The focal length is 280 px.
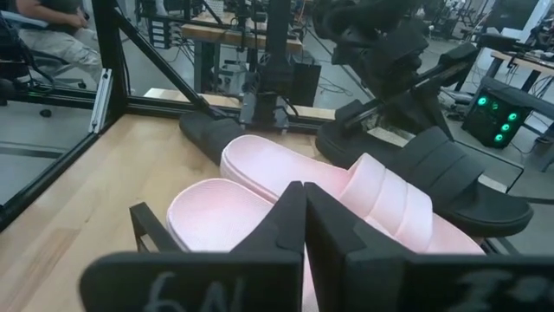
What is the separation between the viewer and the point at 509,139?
3007 millimetres

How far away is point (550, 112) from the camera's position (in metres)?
2.692

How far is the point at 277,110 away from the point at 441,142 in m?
0.490

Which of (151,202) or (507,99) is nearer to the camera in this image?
(151,202)

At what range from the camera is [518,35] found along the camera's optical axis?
3.134 metres

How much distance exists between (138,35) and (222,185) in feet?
1.781

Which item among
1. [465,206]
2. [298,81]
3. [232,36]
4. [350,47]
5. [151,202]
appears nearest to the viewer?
[465,206]

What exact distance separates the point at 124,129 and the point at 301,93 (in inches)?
88.15

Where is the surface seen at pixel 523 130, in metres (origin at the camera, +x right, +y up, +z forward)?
(2.928, 0.282, 3.292)

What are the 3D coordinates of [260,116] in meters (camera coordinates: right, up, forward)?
(-0.040, 0.096, 0.720)

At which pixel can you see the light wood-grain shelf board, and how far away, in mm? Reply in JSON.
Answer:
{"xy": [78, 204], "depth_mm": 437}

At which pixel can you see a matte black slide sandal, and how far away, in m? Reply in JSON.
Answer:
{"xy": [450, 177], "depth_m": 0.269}

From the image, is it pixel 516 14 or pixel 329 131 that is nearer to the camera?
pixel 329 131

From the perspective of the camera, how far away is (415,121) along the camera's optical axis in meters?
0.330

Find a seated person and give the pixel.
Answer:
(48,25)

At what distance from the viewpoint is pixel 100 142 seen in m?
0.588

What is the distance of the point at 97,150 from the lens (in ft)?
1.846

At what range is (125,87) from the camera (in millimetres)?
696

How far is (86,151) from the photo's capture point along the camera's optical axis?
559 millimetres

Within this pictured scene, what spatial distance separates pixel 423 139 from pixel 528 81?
413.4 cm
